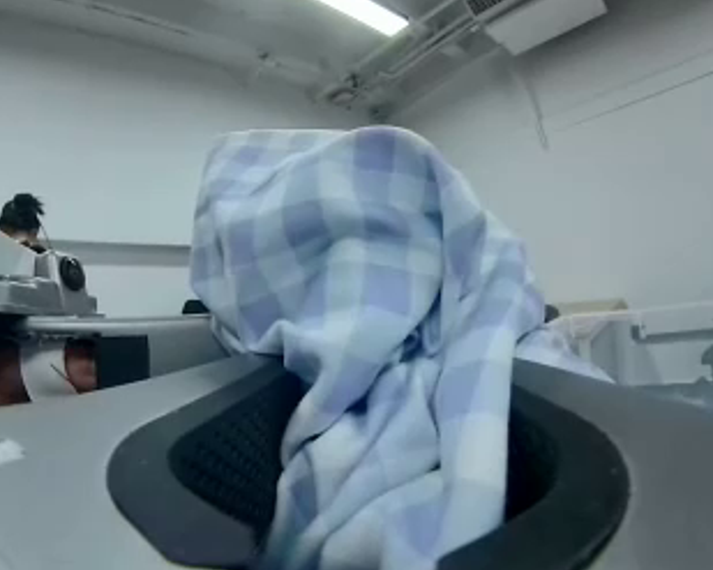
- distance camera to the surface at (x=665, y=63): 1.58 meters.
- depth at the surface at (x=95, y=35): 1.84 meters.
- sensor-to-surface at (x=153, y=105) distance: 2.21 meters.
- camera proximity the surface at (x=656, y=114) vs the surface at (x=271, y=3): The surface at (x=656, y=114).
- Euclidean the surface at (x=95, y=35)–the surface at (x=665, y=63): 4.32 meters.
